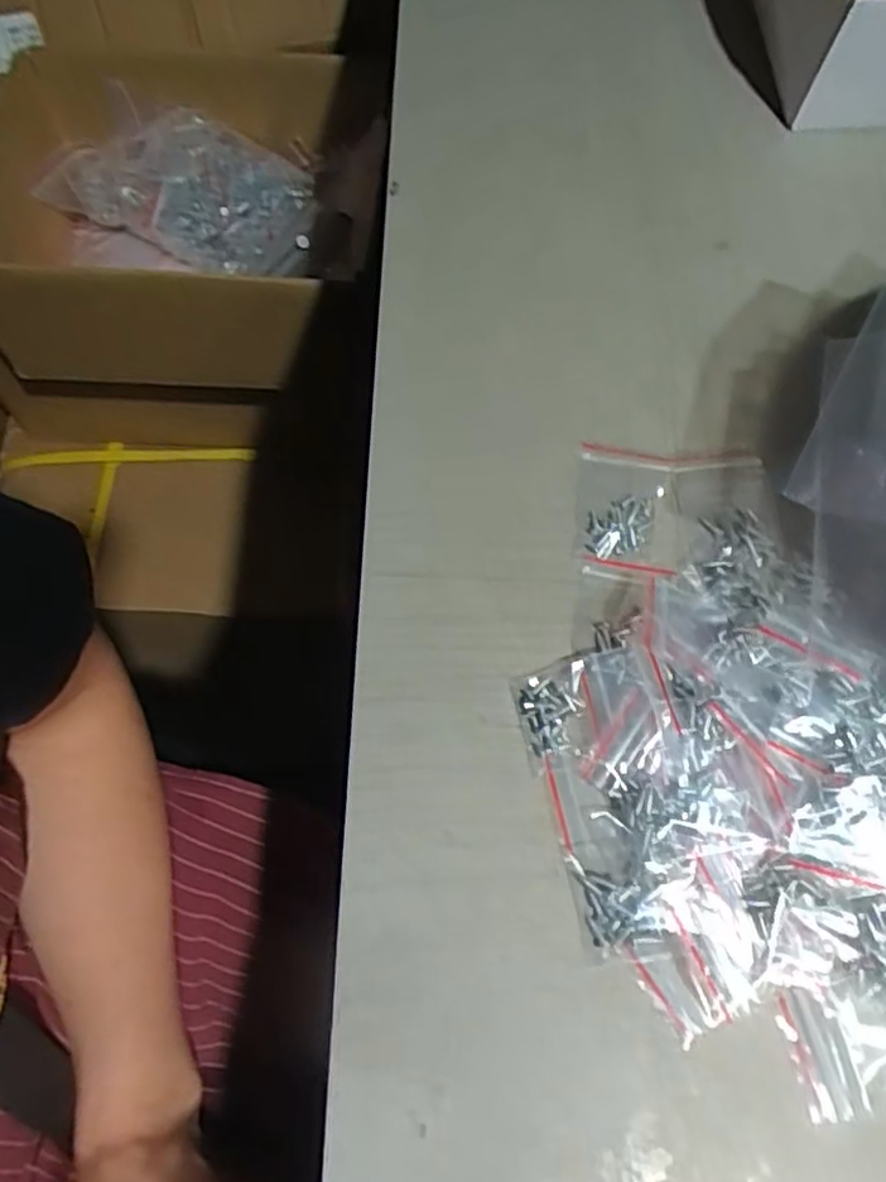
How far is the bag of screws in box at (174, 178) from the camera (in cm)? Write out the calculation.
Edges: (40, 176), (304, 271)
Physical size ≈ 29.0 cm
Size in the image = sqrt((304 - 40)^2 + (271 - 176)^2) = 281 px
Focal length ≈ 770 px
Distance = focal length * physical size / size in the image = 770 * 29.0 / 281 = 79.5 cm
